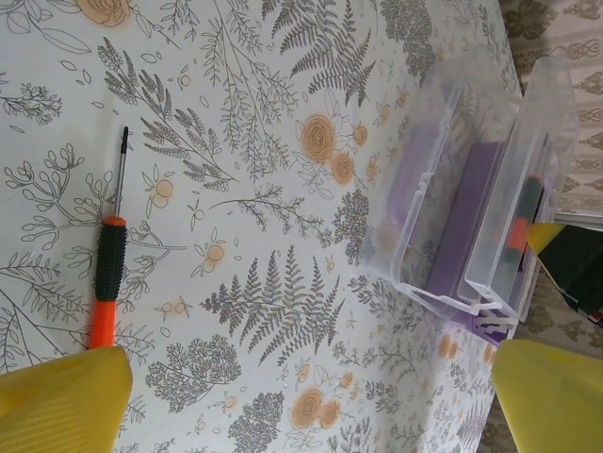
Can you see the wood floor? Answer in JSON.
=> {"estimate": false}
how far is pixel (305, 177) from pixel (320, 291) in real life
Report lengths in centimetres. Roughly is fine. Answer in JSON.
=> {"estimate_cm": 11}
